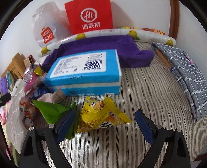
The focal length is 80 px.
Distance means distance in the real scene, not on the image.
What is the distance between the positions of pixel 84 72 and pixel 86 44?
0.271m

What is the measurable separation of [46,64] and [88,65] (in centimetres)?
20.0

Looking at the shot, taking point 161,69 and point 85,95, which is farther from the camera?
point 161,69

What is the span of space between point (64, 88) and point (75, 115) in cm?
5.8

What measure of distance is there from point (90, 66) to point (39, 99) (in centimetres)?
11.3

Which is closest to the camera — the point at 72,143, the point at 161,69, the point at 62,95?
the point at 72,143

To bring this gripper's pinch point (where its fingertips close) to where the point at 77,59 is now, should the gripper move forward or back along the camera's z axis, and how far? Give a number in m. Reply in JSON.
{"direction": "forward", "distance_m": 0.022}

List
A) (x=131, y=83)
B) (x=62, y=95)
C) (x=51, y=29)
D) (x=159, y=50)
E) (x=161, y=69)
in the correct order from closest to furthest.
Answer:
1. (x=62, y=95)
2. (x=131, y=83)
3. (x=161, y=69)
4. (x=159, y=50)
5. (x=51, y=29)

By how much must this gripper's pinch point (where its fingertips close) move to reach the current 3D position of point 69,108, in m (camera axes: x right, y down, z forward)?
(-0.073, 0.004, 0.016)

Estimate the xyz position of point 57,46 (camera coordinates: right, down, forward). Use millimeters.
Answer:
(-255, -222, 330)

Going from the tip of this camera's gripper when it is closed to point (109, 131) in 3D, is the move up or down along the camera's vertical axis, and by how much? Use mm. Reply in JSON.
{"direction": "down", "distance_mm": 36}

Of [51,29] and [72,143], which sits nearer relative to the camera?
[72,143]

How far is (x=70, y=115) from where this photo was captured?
0.091 metres

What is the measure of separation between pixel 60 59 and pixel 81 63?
3.22 inches

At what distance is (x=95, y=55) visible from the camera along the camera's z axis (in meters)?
0.151

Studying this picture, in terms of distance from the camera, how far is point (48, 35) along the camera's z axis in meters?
0.290

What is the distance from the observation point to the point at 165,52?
7.73 inches

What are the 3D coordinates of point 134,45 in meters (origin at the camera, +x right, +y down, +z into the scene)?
(0.104, -0.147, 0.234)

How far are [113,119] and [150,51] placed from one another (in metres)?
0.201

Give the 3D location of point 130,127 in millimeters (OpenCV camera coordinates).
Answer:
(42, 67, 118)

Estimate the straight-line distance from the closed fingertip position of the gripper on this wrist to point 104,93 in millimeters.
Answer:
37

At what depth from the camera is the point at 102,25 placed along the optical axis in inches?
12.12

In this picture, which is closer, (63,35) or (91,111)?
(91,111)

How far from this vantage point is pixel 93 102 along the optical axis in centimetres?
9.1

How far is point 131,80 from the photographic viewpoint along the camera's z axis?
0.598ft

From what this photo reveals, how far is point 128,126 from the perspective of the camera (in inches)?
4.72

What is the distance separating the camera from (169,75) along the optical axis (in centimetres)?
18.1
